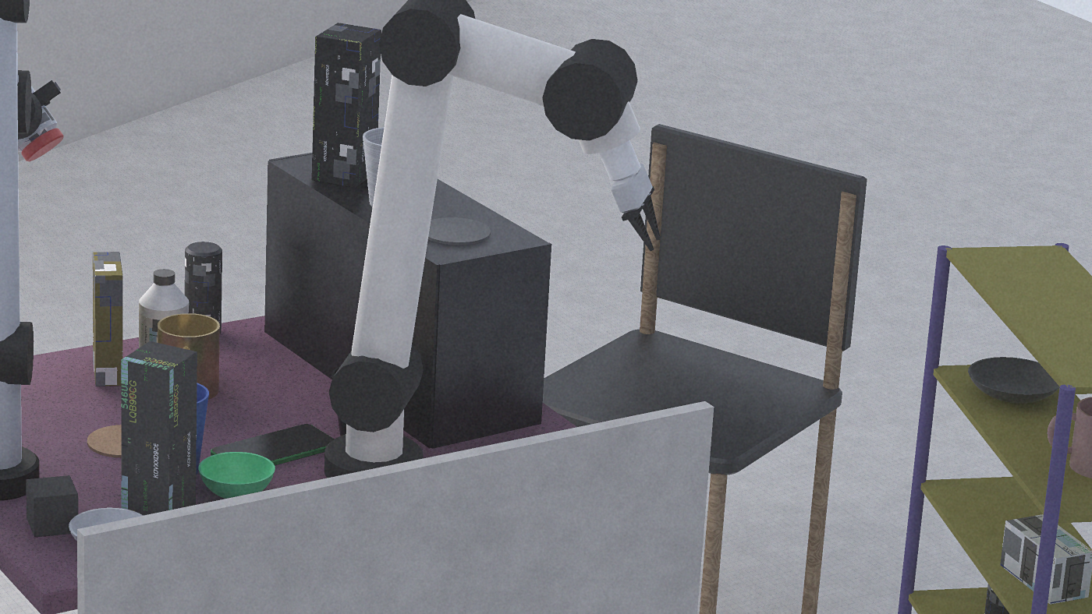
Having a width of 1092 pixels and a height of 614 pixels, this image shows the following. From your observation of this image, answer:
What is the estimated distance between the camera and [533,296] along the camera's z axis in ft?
13.181

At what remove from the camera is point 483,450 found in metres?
3.660

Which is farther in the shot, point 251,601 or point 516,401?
point 516,401

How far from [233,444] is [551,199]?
3.518m

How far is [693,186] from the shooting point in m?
5.306

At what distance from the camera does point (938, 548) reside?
225.59 inches

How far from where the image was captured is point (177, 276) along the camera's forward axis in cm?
682.3

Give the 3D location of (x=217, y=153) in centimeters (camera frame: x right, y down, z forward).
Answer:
(-83.3, -38.8, 761.2)

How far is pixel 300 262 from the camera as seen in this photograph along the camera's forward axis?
422.4cm

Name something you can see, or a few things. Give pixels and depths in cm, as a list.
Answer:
- bowl [236, 473]: 387.9 cm

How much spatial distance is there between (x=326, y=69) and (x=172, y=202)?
10.503 feet

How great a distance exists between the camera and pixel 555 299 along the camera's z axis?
6813mm

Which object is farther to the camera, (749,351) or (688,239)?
(749,351)

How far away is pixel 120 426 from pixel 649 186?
2.677ft

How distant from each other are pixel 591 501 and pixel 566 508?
0.037 m

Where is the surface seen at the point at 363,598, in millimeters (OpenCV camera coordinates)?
(-221, 352, 3631)

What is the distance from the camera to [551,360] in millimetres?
6484
